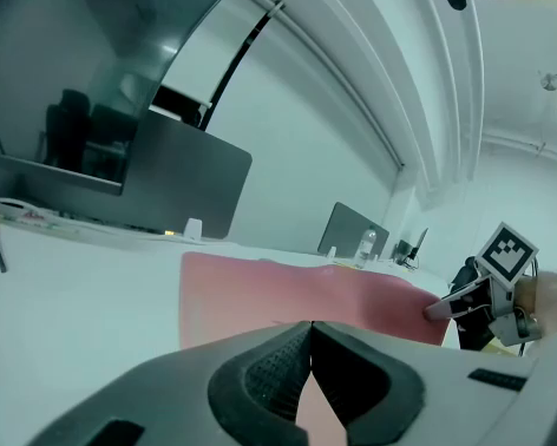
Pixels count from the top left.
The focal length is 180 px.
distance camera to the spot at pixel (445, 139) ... 149 centimetres
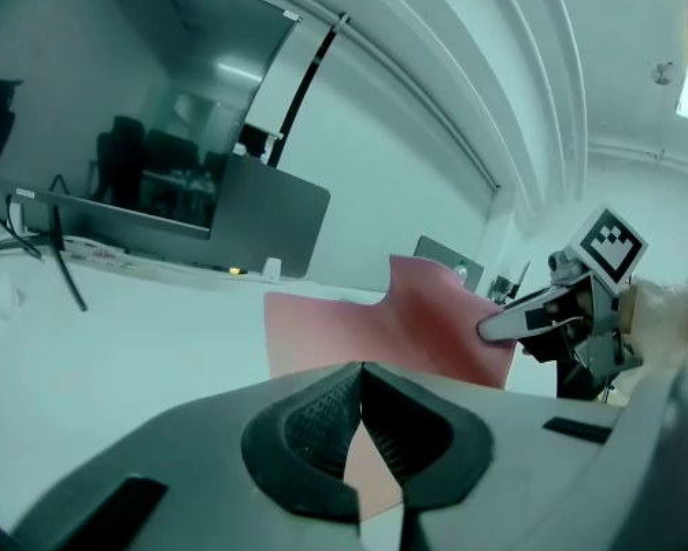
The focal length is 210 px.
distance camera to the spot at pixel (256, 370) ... 21 centimetres
